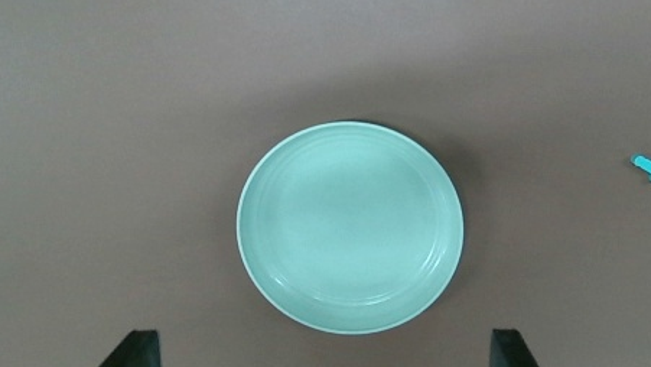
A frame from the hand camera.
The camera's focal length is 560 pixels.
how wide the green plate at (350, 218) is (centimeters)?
19.5
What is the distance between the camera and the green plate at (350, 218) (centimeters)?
50.1
